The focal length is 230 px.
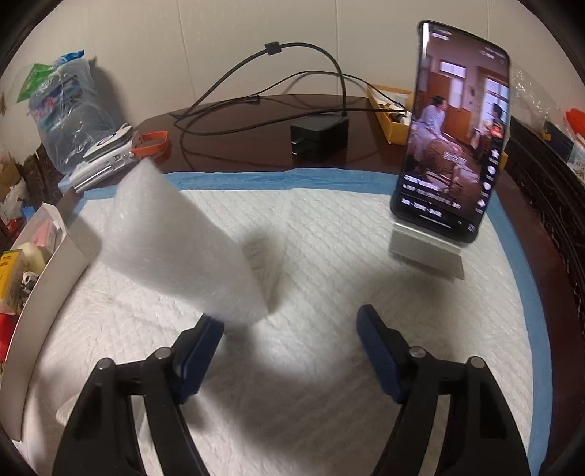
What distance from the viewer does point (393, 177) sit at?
19.8 centimetres

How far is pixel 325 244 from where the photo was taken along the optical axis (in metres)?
0.155

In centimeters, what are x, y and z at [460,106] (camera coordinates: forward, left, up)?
(9.5, -11.2, 9.3)

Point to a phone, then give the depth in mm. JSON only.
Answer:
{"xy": [457, 136], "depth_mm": 105}

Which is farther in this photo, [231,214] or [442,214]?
[231,214]

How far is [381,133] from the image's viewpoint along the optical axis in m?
0.272

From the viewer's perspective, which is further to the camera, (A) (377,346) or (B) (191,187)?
(B) (191,187)

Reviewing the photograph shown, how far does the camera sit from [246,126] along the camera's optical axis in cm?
31.4

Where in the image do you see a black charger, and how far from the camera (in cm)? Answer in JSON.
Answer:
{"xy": [318, 137], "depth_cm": 20.5}

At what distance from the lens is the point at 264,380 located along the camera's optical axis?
102 mm

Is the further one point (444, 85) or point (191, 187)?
point (191, 187)

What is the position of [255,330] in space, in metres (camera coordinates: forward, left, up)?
(0.120, 0.020, -0.046)

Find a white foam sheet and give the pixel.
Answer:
[183,249]

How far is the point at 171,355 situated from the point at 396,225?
0.153 meters

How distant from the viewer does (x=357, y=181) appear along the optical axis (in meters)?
0.196

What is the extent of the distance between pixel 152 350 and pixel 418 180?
0.209 meters

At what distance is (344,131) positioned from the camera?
228 millimetres

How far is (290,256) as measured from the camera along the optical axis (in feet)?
0.495

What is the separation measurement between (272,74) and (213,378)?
0.598 m

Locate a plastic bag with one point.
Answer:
(66,110)

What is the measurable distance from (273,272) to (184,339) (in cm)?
7.5
